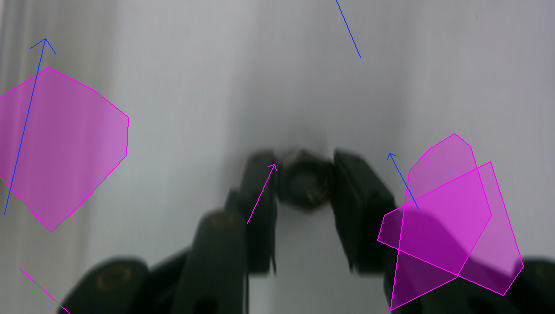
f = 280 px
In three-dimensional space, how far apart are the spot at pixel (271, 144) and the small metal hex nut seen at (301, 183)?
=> 0.9 inches
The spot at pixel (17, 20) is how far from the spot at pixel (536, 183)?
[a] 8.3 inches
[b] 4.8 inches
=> a
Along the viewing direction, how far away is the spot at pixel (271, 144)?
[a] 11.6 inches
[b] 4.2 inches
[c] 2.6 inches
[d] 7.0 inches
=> b
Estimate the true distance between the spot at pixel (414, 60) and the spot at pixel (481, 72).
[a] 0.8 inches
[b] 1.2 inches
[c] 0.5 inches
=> b
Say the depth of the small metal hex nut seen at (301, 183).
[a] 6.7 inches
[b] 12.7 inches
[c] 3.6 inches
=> c
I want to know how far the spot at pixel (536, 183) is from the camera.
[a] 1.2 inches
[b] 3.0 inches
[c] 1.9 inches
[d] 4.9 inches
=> d
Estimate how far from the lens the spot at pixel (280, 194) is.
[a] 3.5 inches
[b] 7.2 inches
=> a
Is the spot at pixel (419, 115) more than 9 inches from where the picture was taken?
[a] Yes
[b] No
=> b
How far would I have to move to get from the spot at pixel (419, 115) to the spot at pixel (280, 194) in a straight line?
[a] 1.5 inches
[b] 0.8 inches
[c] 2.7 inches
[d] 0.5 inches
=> c
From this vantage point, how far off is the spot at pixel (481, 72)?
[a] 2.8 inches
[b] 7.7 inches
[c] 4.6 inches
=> c
